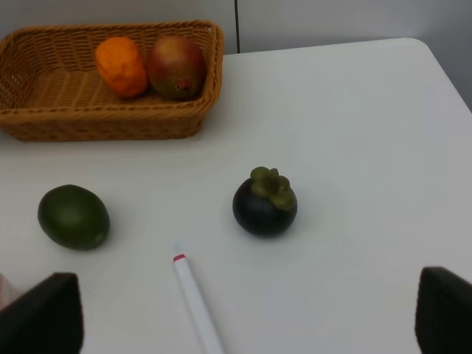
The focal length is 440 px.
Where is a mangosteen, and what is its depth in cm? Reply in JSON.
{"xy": [265, 203], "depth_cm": 40.3}
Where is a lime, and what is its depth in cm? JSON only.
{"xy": [74, 215], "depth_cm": 40.6}
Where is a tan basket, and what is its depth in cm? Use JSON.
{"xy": [110, 122], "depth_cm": 50.3}
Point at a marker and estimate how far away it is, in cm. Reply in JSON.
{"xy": [196, 294], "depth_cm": 38.7}
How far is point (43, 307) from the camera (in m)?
0.10
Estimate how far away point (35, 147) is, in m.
0.54
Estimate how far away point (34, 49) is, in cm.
61.4
